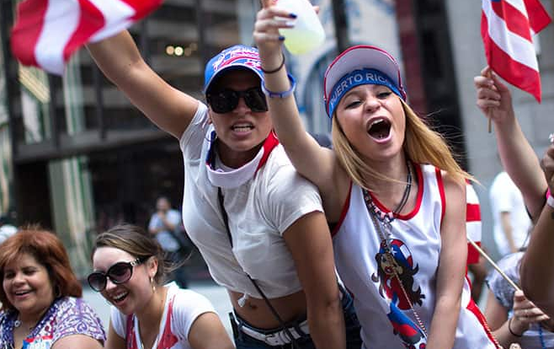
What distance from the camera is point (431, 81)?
1115 cm

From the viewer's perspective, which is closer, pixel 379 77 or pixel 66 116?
pixel 379 77

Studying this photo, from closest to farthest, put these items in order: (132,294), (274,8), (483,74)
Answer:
1. (274,8)
2. (483,74)
3. (132,294)

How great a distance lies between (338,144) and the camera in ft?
8.30

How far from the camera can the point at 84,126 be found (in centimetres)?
1519

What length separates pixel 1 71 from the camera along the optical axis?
646 inches

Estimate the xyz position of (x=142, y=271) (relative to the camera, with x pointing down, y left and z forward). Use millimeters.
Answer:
(430, 595, 3268)

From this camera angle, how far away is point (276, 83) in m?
2.19

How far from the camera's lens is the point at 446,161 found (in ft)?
8.55

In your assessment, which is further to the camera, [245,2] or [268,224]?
[245,2]

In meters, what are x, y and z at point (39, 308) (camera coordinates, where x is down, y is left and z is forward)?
(0.69, 1.22, 3.80)

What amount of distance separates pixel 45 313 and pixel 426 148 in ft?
7.39

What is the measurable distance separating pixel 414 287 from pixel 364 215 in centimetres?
29

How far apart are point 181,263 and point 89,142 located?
12.0m

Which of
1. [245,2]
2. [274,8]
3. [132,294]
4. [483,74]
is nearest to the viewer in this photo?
[274,8]

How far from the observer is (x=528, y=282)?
2262 millimetres

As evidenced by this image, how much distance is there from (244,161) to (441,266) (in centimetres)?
76

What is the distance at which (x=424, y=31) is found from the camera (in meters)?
11.2

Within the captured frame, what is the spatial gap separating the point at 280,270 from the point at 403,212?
467 mm

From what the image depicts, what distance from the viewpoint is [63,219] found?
1588 cm

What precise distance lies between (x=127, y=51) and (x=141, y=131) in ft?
39.5

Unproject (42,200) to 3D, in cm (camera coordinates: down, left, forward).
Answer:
(56, 518, 1626)
